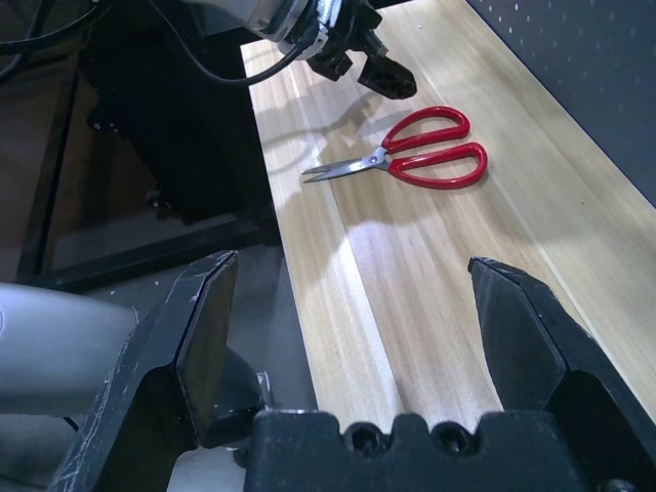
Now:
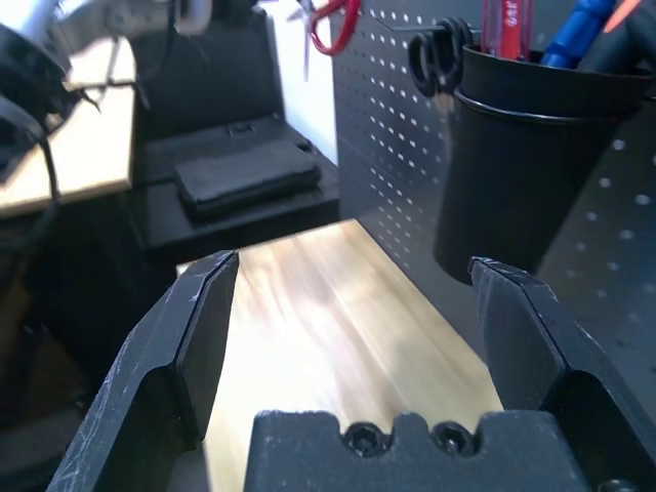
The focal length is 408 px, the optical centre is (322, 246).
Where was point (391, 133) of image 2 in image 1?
out of view
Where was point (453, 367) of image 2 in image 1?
[568, 162]
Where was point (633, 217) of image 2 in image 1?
out of view
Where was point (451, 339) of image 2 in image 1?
[569, 132]
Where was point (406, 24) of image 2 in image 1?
out of view
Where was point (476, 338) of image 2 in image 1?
[607, 128]
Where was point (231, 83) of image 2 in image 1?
out of view
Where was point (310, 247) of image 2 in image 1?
[395, 23]
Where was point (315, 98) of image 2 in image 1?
out of view
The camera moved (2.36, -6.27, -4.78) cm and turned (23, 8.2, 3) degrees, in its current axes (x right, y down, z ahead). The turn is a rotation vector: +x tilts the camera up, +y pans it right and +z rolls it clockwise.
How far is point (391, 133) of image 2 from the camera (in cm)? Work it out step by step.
In image 1: out of view, so can't triangulate
Depth ≈ 49.2 cm
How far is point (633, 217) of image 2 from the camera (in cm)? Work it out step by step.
In image 1: out of view, so can't triangulate
Depth ≈ 24.4 cm
